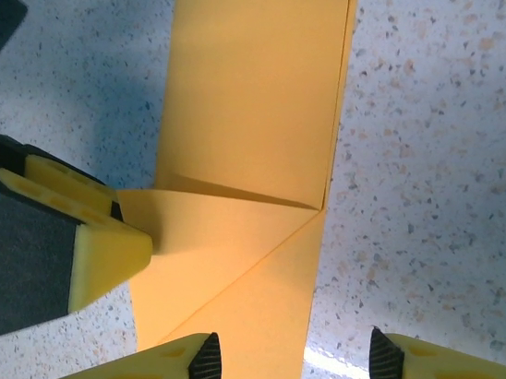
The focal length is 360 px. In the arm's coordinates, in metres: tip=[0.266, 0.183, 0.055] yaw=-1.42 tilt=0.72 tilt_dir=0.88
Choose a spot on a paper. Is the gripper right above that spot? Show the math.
Paper: pixel (256, 112)
Where the gripper would land: (360, 315)
Offset right in the image ≈ -0.045 m
Offset up in the image ≈ 0.084 m
Image right, in the arm's axes = (cos(yaw), sin(yaw)) = (cos(-1.42), sin(-1.42)) = (0.150, -0.989)
Image up, in the arm's axes = (-sin(yaw), cos(yaw)) = (0.989, 0.150)
Move = offset right · image right + offset up · image up = -0.045 · (0.150, -0.989) + 0.084 · (0.989, 0.150) = (0.076, 0.057) m
Goal = tip + move = (0.266, 0.183) + (0.076, 0.057) = (0.342, 0.240) m
Distance to move = √(0.076² + 0.057²) = 0.095 m
Lined up (within 0.02 m)? 0.095 ≥ 0.02, so no
